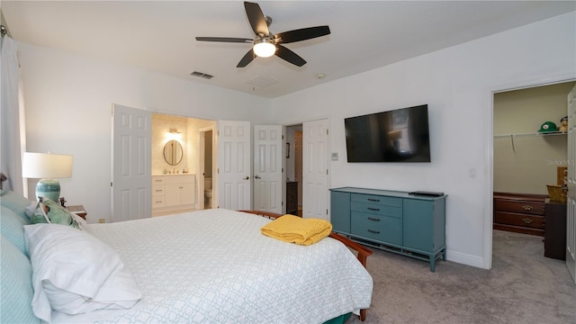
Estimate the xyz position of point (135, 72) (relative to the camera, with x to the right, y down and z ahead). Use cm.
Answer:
(-233, -137, 391)

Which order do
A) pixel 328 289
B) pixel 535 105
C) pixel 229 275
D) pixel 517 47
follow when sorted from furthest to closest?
pixel 535 105, pixel 517 47, pixel 328 289, pixel 229 275

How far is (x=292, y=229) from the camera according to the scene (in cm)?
182

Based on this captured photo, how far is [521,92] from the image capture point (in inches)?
178

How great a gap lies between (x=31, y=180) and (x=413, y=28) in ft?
15.8

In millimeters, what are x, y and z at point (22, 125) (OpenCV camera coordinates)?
(-3024, -416, 2916)

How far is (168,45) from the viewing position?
10.3 ft

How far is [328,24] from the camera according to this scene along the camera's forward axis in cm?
265

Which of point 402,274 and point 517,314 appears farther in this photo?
point 402,274

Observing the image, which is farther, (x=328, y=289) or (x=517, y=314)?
(x=517, y=314)

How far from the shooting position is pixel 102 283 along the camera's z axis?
103 centimetres

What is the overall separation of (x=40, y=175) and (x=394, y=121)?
400 centimetres

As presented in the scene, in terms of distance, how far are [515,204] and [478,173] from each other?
2.11 metres

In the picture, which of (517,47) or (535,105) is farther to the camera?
(535,105)

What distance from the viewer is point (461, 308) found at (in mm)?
2141

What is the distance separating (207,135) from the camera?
6.82 m

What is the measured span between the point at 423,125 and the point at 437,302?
81.2 inches

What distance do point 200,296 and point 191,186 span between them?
233 inches

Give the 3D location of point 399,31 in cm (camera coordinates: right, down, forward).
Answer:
(121, -142, 278)

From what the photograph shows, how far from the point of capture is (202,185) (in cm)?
662

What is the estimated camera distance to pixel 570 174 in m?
2.82

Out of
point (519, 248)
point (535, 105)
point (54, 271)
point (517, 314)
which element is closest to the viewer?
point (54, 271)

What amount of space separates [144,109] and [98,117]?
611 millimetres
